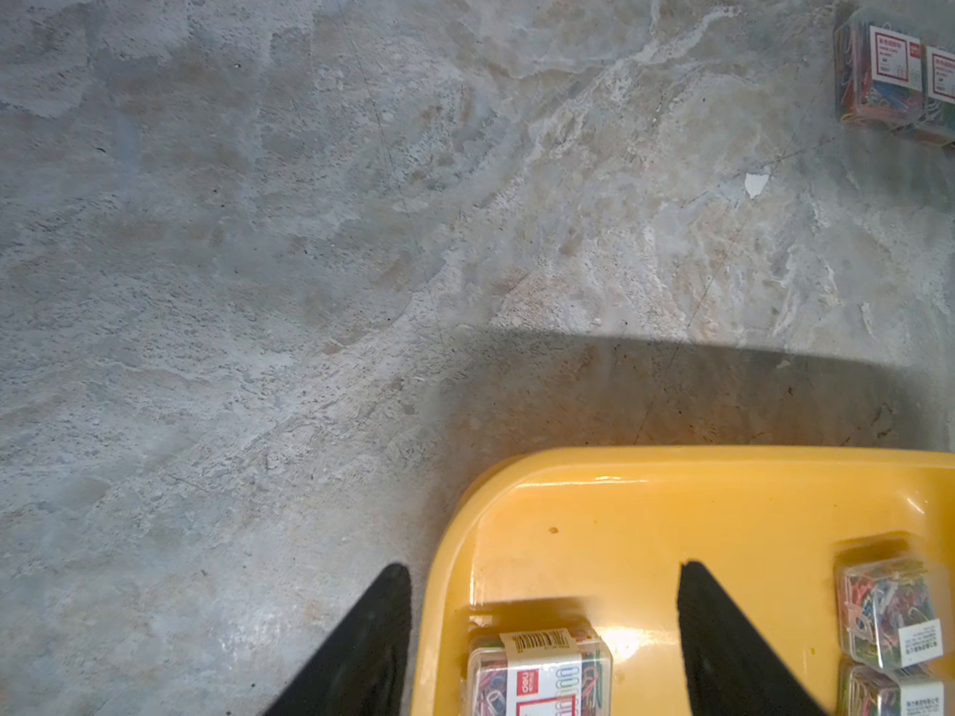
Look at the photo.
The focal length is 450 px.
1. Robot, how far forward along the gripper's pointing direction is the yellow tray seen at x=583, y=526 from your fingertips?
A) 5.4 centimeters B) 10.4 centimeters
B)
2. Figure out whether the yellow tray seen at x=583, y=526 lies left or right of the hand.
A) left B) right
B)
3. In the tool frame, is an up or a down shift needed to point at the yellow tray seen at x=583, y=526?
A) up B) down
B)
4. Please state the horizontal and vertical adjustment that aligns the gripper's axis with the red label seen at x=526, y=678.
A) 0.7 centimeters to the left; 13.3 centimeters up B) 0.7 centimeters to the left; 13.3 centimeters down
B)
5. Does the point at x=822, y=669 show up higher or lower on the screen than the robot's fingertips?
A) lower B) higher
A)
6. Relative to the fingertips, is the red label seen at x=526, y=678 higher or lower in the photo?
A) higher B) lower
B)
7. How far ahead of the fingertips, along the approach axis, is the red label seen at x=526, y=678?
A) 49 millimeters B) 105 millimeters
A)
